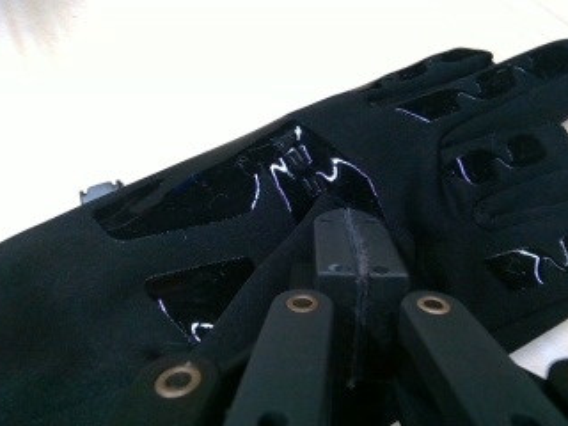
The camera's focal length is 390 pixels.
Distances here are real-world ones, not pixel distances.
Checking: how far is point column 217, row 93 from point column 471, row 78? ~96 mm
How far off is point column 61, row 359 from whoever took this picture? ~94 mm
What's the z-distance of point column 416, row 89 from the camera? ~139 mm
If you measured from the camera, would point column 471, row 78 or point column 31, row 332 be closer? Point column 31, row 332
